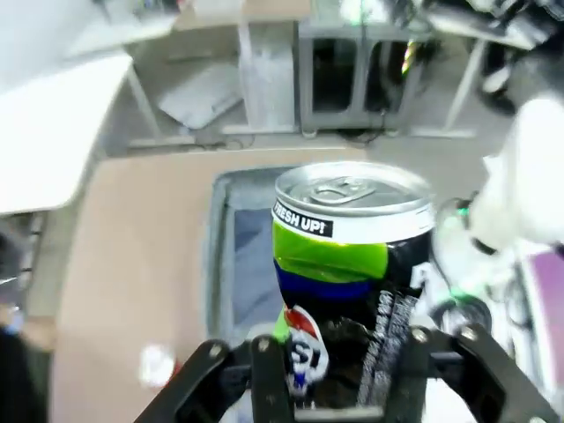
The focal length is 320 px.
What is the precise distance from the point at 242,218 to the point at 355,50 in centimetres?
119.8

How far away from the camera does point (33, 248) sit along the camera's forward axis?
4.853 feet

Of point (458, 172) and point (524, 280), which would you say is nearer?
point (524, 280)

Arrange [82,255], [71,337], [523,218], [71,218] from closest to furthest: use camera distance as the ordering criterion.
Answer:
[523,218], [71,337], [82,255], [71,218]

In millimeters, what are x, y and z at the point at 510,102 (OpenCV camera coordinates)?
(1804, -895, 1955)

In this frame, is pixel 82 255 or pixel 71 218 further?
pixel 71 218

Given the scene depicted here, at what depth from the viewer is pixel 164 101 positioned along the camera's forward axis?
1.964 meters

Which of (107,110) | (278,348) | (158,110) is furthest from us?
(158,110)

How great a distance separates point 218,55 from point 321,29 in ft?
4.437

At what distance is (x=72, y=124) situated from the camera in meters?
0.744

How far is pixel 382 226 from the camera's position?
91mm

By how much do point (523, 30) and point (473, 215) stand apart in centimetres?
153.4

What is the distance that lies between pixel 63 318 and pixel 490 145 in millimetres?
2269

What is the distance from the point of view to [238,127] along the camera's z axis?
1.885 meters

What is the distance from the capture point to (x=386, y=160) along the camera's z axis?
5.558 ft

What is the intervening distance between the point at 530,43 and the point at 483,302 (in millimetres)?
1533

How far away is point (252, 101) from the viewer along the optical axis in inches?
67.04

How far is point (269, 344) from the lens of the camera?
10.6 centimetres

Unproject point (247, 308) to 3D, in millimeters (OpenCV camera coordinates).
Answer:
(-53, 141, 471)

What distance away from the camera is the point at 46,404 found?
0.387 meters

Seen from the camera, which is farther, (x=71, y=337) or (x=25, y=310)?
(x=25, y=310)

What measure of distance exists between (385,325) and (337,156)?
1.820ft

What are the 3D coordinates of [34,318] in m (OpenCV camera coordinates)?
(-0.497, 0.206, 0.482)
